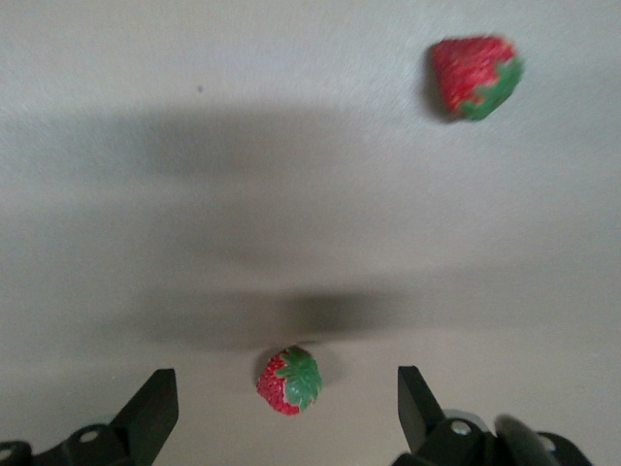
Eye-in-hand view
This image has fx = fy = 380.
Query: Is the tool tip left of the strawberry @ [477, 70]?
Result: Yes
